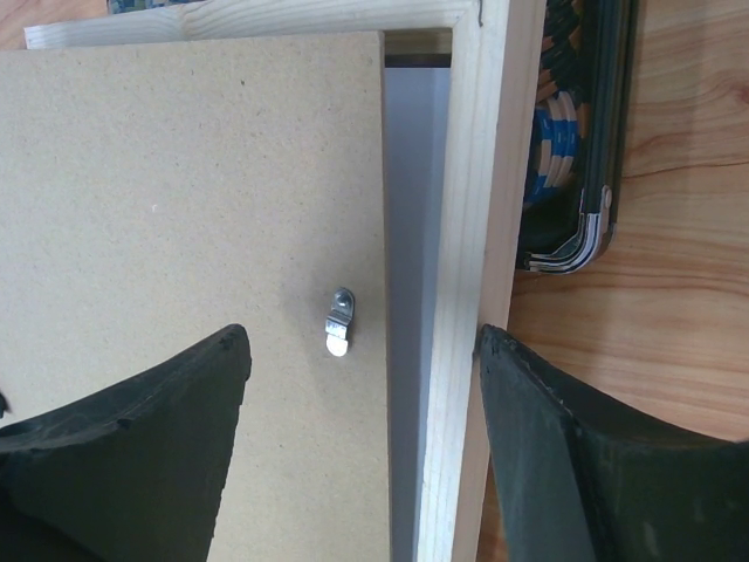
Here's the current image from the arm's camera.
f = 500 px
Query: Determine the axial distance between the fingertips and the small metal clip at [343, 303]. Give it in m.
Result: Approx. 0.017 m.
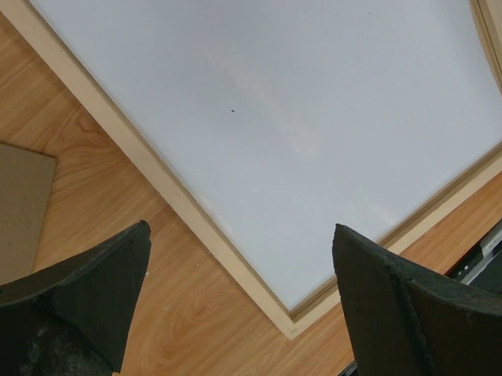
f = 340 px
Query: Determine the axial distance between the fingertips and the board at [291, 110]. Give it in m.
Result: Approx. 0.157 m.
